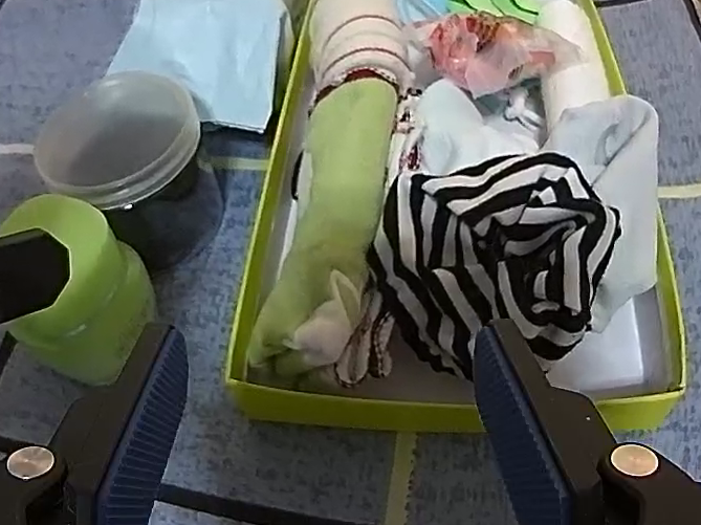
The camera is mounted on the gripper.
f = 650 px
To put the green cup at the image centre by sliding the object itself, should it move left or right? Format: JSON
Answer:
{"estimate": "right"}
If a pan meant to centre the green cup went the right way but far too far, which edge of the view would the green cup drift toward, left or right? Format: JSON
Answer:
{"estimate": "right"}
